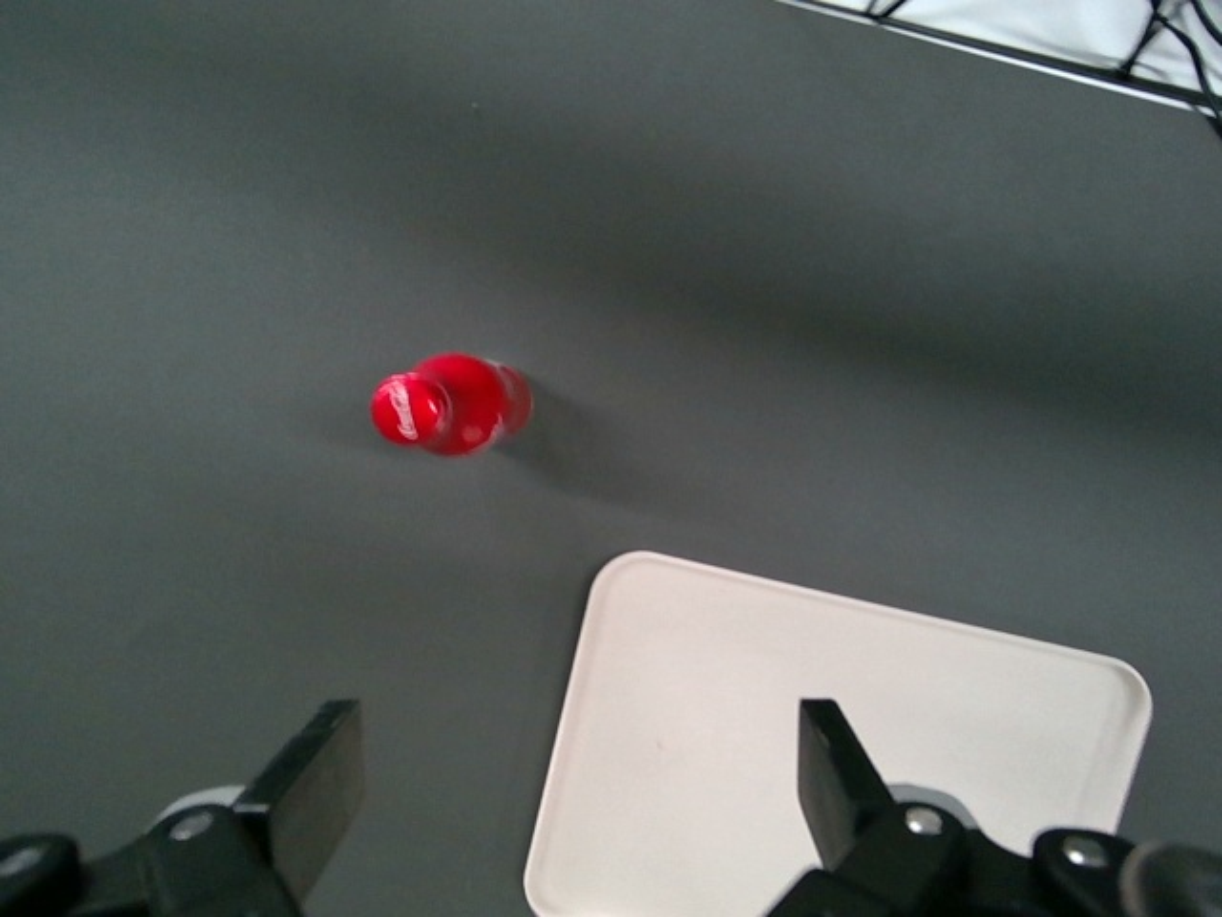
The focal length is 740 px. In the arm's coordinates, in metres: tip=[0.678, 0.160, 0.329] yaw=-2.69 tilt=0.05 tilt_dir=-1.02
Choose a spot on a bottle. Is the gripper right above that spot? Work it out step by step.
Bottle: at (461, 402)
Spot straight below the gripper: (611, 503)
Offset right in the image ≈ -0.063 m
Offset up in the image ≈ 0.067 m
Image right, in the arm's axes = (cos(yaw), sin(yaw)) = (cos(-2.69), sin(-2.69)) = (-0.900, -0.436)
Image up, in the arm's axes = (-sin(yaw), cos(yaw)) = (0.436, -0.900)
Move = offset right · image right + offset up · image up = -0.063 · (-0.900, -0.436) + 0.067 · (0.436, -0.900) = (0.086, -0.033) m
New position = tip + move = (0.678, 0.160) + (0.086, -0.033) = (0.764, 0.127) m
Length of the move = √(0.086² + (-0.033)²) = 0.092 m
Lined up (within 0.02 m)? 0.092 ≥ 0.02, so no
